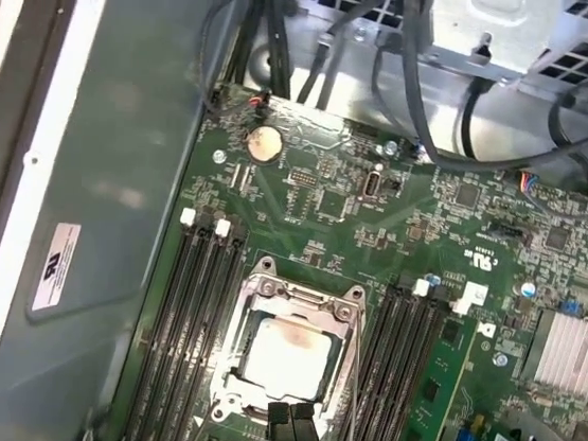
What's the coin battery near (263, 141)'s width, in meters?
I'd estimate 0.020 m.
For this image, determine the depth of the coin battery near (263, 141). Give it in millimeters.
About 242 mm.
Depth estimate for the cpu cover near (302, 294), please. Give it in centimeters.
The cpu cover near (302, 294) sits about 24.3 cm away.
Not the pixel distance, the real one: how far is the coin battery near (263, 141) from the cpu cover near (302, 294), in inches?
I get 3.6 in.
